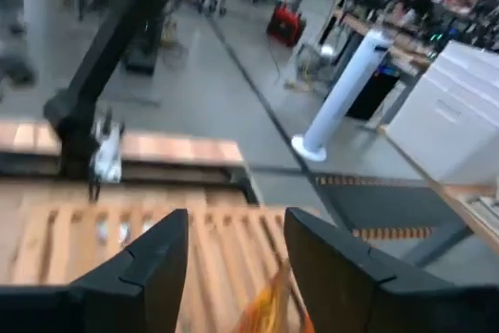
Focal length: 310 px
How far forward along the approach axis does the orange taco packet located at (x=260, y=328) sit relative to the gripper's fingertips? 8.7 cm
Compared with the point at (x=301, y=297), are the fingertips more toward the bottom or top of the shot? Top
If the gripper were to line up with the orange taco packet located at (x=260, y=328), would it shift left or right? Right
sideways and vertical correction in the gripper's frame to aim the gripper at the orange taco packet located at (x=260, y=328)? Right by 3.3 cm, down by 14.6 cm
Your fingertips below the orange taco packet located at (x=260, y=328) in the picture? No
